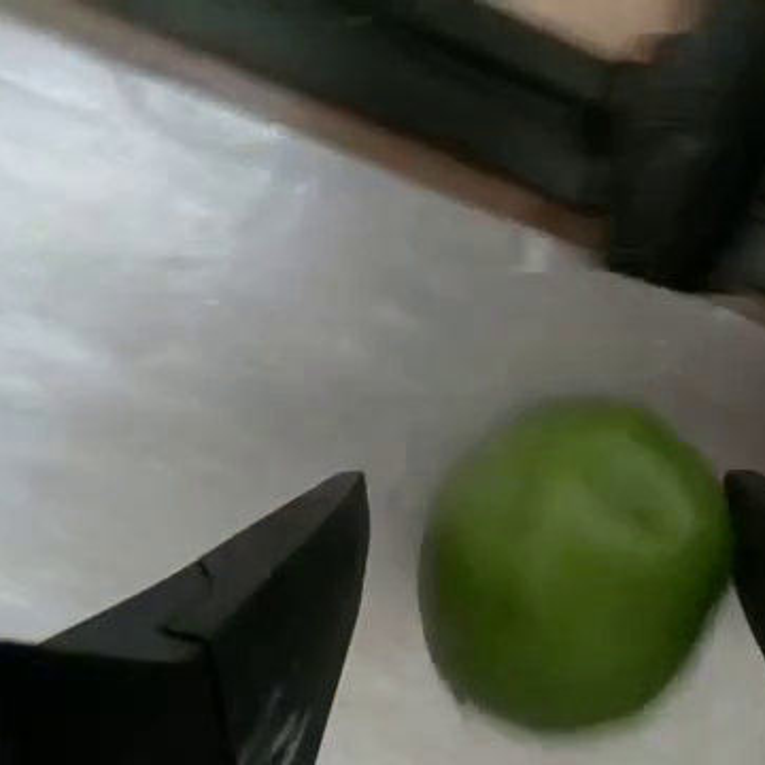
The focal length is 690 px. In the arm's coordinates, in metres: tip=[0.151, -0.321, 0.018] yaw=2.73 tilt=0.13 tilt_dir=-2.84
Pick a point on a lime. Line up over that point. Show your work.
Lime: at (574, 549)
Going straight down, the gripper lands at: (550, 504)
Gap right in the picture ~ -0.001 m
Gap up in the picture ~ 0.004 m
Picture right, in the arm's axes = (cos(yaw), sin(yaw)) = (cos(2.73), sin(2.73)) = (-0.916, 0.400)
Picture up, in the arm's axes = (-sin(yaw), cos(yaw)) = (-0.400, -0.916)
Move = gap right * picture right + gap up * picture up = -0.001 * (-0.916, 0.400) + 0.004 * (-0.400, -0.916) = (-0.001, -0.004) m
Target = tip + move = (0.151, -0.321) + (-0.001, -0.004) = (0.150, -0.325) m
Length of the move = sqrt((-0.001)**2 + (-0.004)**2) = 0.004 m
Lined up already (within 0.02 m)? 0.004 < 0.02, so yes
